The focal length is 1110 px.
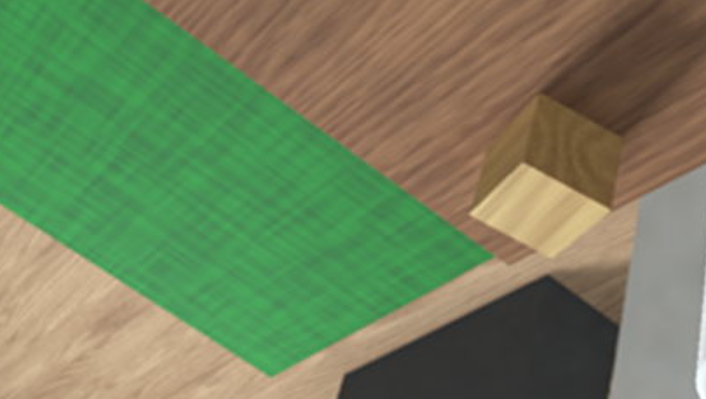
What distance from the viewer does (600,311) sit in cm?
191.8

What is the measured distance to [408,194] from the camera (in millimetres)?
536

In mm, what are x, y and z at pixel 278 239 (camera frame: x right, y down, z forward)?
(-40, 22, 590)

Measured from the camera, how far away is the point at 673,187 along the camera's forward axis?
101.2 cm

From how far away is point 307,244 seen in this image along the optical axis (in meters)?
0.587

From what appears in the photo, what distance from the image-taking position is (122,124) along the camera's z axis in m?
0.553

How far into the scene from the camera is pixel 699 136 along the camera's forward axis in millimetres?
465

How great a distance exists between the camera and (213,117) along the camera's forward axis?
53.2 centimetres

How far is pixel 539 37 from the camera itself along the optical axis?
17.62 inches
